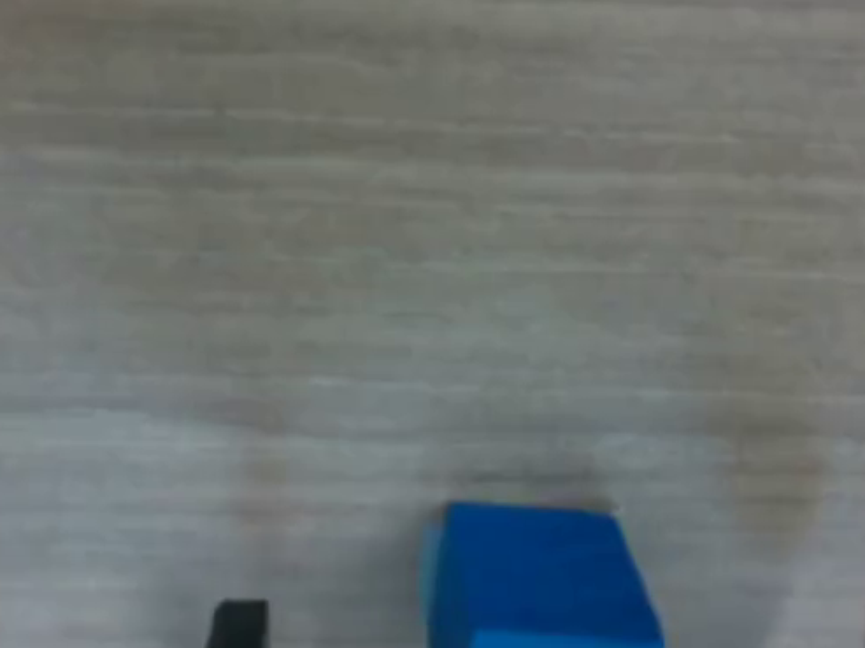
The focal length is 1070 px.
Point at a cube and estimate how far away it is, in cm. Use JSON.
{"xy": [539, 597], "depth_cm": 14.0}
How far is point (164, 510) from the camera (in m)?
0.16
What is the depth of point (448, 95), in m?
0.13
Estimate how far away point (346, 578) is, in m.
0.16
